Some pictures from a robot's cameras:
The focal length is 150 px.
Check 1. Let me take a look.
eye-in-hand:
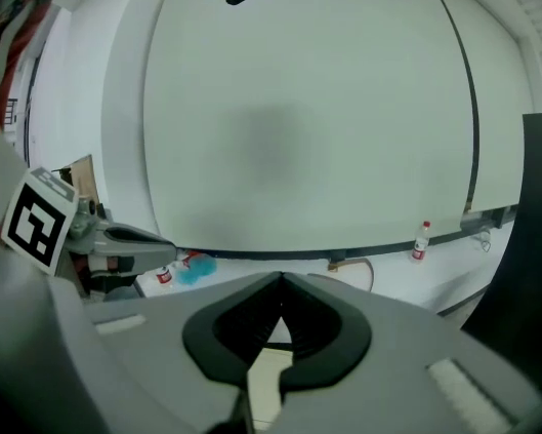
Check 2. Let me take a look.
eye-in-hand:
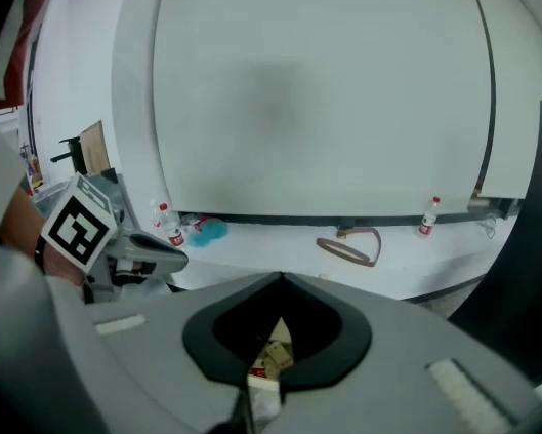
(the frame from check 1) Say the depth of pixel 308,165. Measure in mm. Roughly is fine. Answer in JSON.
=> {"estimate_mm": 535}
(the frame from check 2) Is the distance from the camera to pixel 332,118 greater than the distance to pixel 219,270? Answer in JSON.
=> {"estimate": false}
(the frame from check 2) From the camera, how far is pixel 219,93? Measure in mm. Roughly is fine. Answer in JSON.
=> {"estimate_mm": 465}
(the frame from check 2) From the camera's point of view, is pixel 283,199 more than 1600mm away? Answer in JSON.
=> {"estimate": false}
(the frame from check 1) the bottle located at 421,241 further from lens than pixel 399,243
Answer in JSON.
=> {"estimate": false}
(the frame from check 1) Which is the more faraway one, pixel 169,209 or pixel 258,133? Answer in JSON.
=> {"estimate": "pixel 169,209"}
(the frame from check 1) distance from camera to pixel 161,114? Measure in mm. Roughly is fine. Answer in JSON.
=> {"estimate_mm": 513}
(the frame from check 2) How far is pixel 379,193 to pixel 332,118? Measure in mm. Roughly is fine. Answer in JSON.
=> {"estimate_mm": 373}
